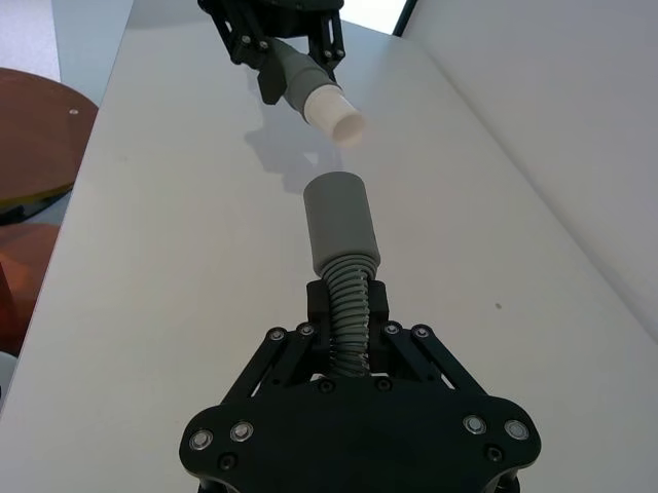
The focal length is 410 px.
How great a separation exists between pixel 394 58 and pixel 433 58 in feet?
0.466

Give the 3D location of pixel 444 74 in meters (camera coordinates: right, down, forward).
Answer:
(0.213, -0.322, 0.753)

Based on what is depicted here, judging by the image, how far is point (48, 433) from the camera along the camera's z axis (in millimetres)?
189

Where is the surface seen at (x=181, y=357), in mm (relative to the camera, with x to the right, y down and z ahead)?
(-89, 67, 240)

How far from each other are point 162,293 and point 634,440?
35.8 centimetres

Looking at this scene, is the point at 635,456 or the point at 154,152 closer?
the point at 635,456

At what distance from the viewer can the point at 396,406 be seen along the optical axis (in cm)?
11.3

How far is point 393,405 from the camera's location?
0.113 meters

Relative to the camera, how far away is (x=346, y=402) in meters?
0.114

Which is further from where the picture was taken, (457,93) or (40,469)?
(457,93)

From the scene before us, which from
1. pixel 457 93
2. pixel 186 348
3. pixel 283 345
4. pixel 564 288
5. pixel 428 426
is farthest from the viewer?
pixel 457 93

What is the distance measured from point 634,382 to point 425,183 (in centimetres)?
27.0

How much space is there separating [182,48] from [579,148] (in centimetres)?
52.9

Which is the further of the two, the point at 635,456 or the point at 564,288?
the point at 564,288

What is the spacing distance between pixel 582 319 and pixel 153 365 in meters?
0.364

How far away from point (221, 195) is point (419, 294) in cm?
19.1

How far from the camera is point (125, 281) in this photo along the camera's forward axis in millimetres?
265

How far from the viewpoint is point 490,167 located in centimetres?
52.5

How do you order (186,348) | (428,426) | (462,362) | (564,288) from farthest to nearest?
(564,288), (462,362), (186,348), (428,426)

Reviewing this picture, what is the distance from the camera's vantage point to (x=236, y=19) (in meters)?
0.223

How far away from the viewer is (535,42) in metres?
0.596

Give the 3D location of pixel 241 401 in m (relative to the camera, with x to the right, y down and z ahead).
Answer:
(-0.025, 0.043, 0.112)

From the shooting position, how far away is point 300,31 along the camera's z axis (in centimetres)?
25.0
